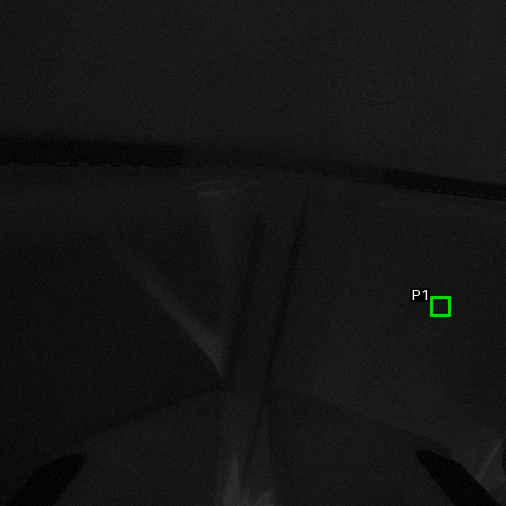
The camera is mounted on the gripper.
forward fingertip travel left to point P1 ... 1.6 centimetres
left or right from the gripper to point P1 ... Right
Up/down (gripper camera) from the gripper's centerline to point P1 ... Up
